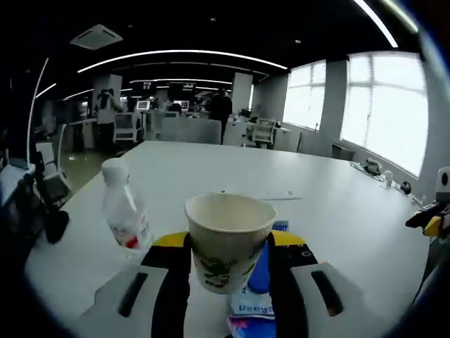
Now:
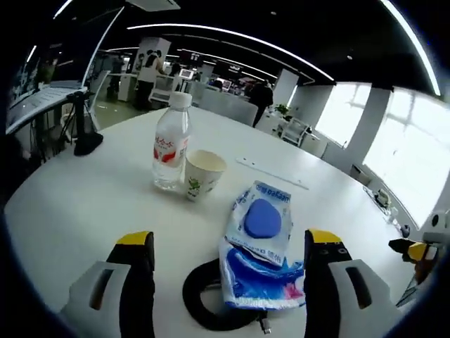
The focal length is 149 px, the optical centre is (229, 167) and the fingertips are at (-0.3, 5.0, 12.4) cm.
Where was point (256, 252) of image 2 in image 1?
[270, 314]
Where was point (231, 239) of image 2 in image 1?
[239, 310]
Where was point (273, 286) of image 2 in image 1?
out of view
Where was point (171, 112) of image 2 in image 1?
[111, 192]
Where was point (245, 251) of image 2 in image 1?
[258, 318]
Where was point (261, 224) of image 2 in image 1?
[266, 275]
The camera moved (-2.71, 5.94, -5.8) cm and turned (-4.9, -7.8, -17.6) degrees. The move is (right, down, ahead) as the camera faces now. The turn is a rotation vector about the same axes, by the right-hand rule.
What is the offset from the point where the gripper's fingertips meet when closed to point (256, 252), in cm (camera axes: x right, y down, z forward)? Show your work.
Same point in image 1: (270, 314)
Lens distortion: too large to triangulate
Depth by eye ≈ 18.6 cm
Right of the camera ≈ 3.8 cm
Down from the camera ≈ 12.3 cm
From the fingertips = (right, down, depth) - fingertips = (3.8, 12.3, 18.6) - (-0.3, 5.0, 12.4) = (4.1, 7.3, 6.2) cm
If I closed now, would that point be between the fingertips? no
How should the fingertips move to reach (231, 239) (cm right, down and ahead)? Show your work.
Same point in image 1: (239, 310)
Lens distortion: too large to triangulate
Depth by eye ≈ 20.3 cm
Right of the camera ≈ 0.3 cm
Down from the camera ≈ 10.6 cm
From the fingertips = (right, down, depth) - fingertips = (0.3, 10.6, 20.3) - (-0.3, 5.0, 12.4) = (0.6, 5.6, 7.9) cm
If I closed now, would that point be between the fingertips? no
